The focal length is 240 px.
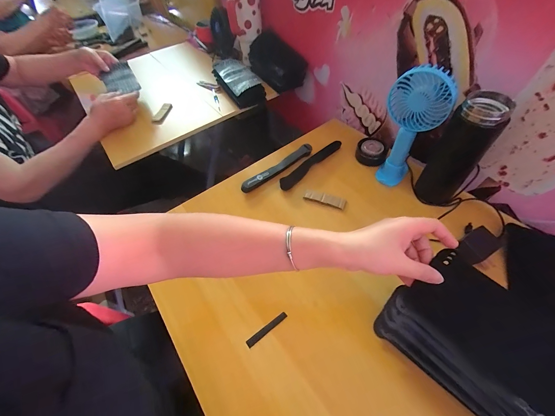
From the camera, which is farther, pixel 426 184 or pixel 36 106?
pixel 36 106

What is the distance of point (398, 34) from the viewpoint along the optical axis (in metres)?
0.524

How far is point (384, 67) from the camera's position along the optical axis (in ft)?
1.900

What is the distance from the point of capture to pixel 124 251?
0.800 ft

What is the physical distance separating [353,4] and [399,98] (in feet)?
1.028

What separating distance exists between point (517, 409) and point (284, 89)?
80.9 centimetres

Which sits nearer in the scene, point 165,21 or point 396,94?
point 396,94

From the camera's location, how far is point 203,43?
45.70 inches

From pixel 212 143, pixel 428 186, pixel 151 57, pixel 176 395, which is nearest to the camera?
pixel 176 395

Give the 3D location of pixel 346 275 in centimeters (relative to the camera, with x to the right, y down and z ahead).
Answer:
(12.8, 12.5, 45.2)

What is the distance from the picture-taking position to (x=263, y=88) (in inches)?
28.47

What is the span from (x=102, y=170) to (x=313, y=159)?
71.2cm

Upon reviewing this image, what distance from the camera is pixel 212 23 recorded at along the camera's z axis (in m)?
1.044

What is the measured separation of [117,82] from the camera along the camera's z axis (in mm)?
846

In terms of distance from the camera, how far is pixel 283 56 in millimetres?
721

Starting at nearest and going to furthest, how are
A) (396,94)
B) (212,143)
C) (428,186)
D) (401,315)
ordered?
(401,315) → (396,94) → (428,186) → (212,143)

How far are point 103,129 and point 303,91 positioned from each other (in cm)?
65.2

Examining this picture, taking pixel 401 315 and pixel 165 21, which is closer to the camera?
pixel 401 315

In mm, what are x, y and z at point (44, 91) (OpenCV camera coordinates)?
(-1832, -917, 1912)

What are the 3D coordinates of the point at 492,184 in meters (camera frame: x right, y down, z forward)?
(0.439, -0.049, 0.496)

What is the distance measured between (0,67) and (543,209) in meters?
1.790

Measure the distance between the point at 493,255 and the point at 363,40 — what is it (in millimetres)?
555

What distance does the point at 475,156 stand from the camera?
427 millimetres
